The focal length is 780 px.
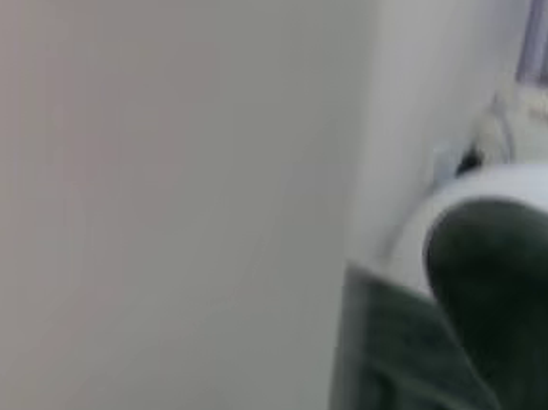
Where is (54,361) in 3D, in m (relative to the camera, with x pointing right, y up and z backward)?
(-0.015, -0.011, -0.052)

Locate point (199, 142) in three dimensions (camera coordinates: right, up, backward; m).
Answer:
(-0.005, 0.004, -0.053)

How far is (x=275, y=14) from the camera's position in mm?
54

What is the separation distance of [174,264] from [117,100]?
0.012 meters

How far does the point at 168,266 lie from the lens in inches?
2.07

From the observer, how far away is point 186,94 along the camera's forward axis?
5.1 cm

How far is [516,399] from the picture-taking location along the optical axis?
0.090 meters

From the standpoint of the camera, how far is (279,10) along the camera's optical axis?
54 millimetres

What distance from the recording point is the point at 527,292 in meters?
0.088

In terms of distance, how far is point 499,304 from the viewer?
0.093 m

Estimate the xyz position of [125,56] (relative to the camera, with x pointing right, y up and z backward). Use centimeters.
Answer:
(-1.0, 1.0, -4.9)

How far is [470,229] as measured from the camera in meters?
0.098

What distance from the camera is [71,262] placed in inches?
1.98
